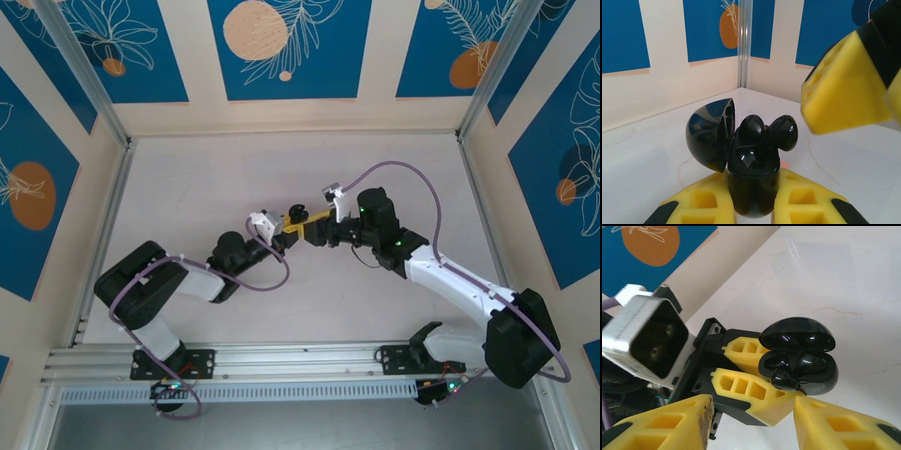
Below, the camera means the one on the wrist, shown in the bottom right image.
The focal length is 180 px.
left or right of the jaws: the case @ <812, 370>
Right.
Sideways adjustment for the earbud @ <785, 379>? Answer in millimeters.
Right 19 mm.
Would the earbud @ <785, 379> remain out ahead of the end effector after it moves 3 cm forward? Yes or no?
No.
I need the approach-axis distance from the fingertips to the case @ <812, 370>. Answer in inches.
About 0.7 in.
